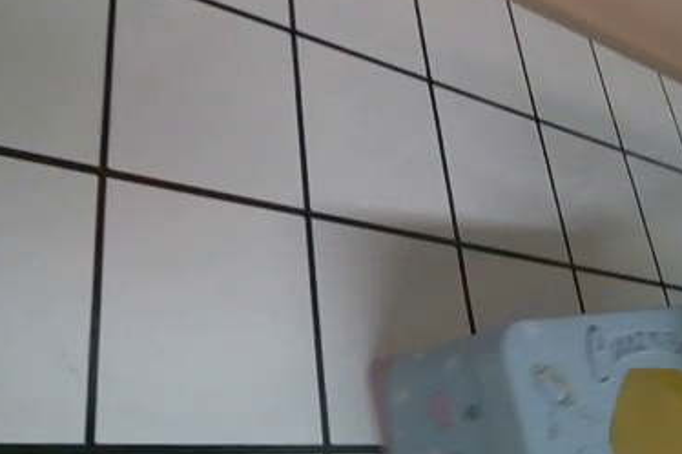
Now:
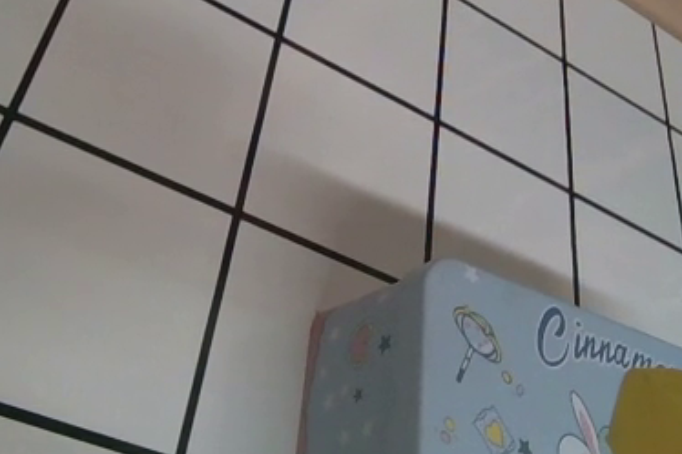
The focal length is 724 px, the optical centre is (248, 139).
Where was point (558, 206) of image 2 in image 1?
[446, 265]
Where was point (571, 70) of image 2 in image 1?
[437, 88]
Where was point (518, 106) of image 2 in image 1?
[390, 155]
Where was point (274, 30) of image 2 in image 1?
[94, 159]
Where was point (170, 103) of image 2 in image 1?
out of view
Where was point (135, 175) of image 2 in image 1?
out of view
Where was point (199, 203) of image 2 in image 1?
[33, 452]
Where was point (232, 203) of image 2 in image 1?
[77, 432]
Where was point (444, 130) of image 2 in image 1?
[315, 219]
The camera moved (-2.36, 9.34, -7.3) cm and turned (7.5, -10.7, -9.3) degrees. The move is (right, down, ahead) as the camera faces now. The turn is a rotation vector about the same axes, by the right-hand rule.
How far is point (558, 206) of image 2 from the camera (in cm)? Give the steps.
Same point in image 1: (446, 265)
Lens distortion: small
With the camera's turn undone = (446, 265) rotated by (-7.5, 10.7, 9.3) degrees = (577, 424)
Parallax in y = 424 - 206 = 218 px
Pixels from centre = 424 - 139 = 285 px
Depth = (focal length * move down - pixels from centre * move ahead) / parallax = (724 * 9.34 - 285 * (-7.3)) / 218 = (6762.16 - (-2080.5)) / 218 = 8842.66 / 218 = 40.6 cm
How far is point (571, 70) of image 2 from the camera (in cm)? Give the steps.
Same point in image 1: (437, 88)
Lens distortion: small
With the camera's turn undone = (437, 88) rotated by (-7.5, 10.7, 9.3) degrees = (589, 228)
Parallax in y = 228 - 70 = 158 px
Pixels from centre = 228 - 139 = 89 px
Depth = (focal length * move down - pixels from centre * move ahead) / parallax = (724 * 9.34 - 89 * (-7.3)) / 158 = (6762.16 - (-649.7)) / 158 = 7411.86 / 158 = 46.9 cm
